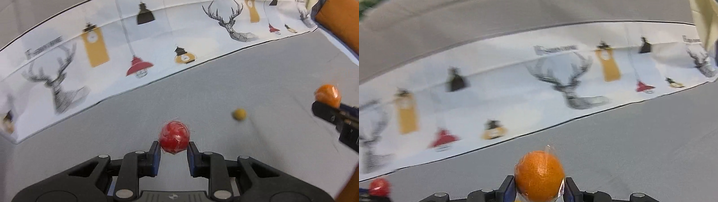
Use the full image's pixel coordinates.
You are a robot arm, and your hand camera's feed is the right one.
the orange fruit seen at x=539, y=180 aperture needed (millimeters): 31
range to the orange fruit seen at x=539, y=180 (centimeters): 12.6
